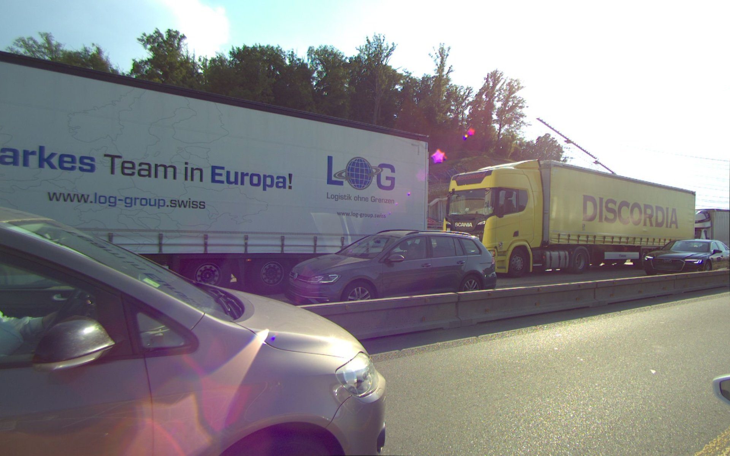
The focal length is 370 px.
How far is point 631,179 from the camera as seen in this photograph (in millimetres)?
16955

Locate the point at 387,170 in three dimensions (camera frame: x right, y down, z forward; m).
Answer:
(0.50, -1.49, 9.70)

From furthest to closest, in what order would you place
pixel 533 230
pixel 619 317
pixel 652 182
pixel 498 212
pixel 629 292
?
pixel 652 182 → pixel 533 230 → pixel 498 212 → pixel 629 292 → pixel 619 317

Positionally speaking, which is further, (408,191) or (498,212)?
(498,212)

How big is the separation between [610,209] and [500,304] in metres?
12.6

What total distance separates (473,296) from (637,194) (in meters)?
15.8

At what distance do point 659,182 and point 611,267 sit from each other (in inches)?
230

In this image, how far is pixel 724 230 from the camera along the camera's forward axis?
81.4 feet

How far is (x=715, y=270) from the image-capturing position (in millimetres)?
12129

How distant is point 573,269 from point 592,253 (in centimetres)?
307

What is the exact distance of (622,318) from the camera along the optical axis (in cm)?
661

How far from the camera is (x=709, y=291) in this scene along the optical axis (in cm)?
1011

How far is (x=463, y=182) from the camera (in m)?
13.1

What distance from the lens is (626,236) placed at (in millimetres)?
16772

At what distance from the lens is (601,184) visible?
15579 mm

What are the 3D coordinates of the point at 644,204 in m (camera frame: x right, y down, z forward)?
(13.05, -1.19, 17.68)

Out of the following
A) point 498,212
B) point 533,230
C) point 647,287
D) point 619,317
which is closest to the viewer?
point 619,317

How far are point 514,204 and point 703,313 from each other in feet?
20.6

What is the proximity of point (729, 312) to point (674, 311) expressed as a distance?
113 centimetres

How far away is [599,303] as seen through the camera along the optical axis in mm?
7880

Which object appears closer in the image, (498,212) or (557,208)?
(498,212)

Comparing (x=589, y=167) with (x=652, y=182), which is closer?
(x=589, y=167)

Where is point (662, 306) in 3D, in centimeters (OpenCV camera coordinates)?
(624, 154, 793)
